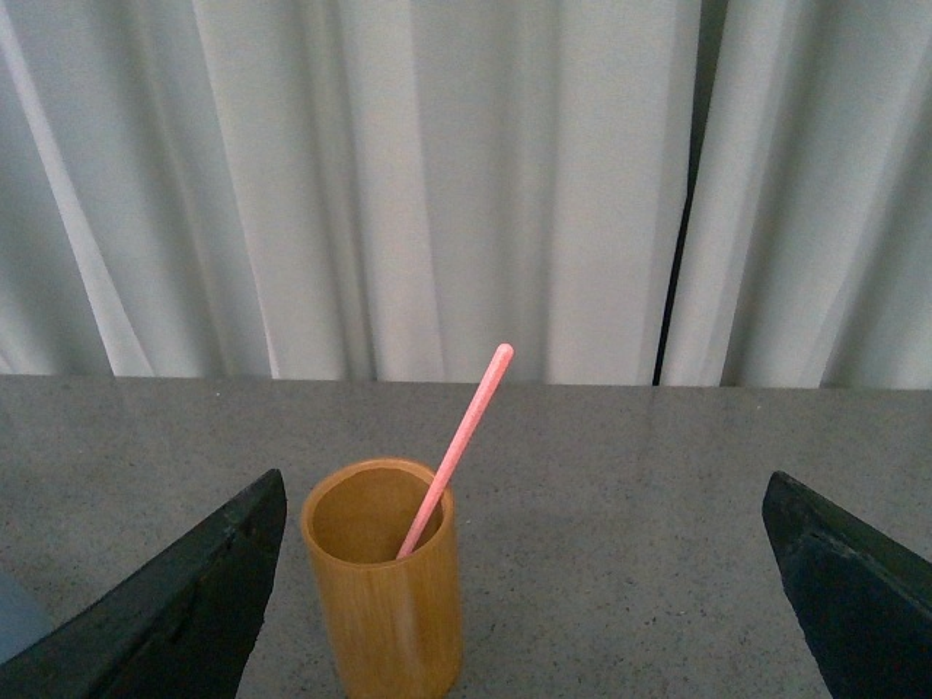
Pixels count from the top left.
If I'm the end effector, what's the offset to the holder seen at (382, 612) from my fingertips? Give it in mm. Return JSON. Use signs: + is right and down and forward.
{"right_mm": -50, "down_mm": 186, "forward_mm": 110}
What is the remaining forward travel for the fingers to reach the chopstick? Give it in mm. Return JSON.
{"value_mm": 170}
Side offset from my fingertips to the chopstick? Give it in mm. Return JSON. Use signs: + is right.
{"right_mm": -13}
